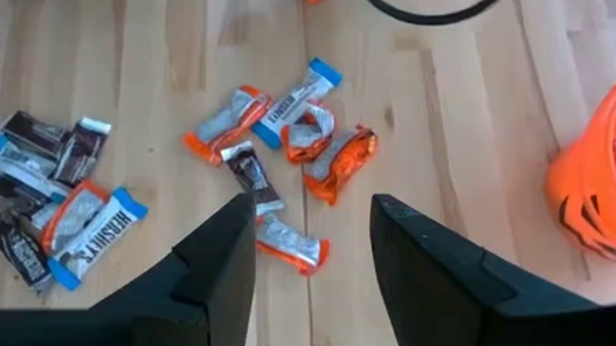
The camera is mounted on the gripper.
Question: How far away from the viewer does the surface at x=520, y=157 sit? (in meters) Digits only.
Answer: 0.406

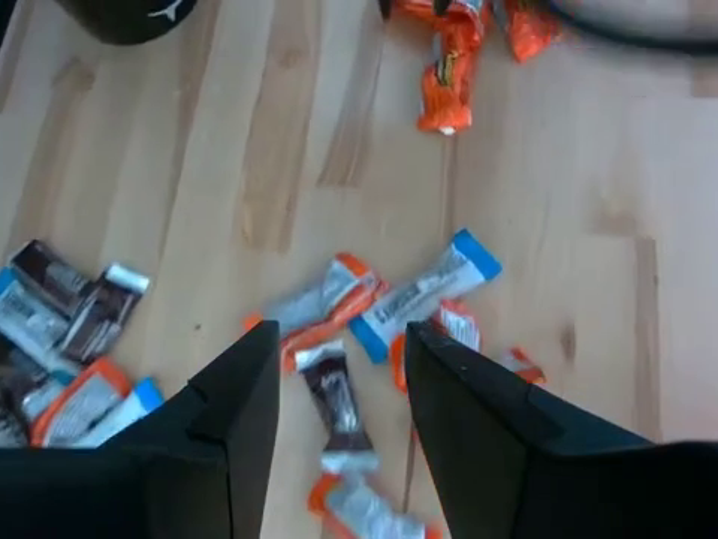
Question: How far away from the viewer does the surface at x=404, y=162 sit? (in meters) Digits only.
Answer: 0.326

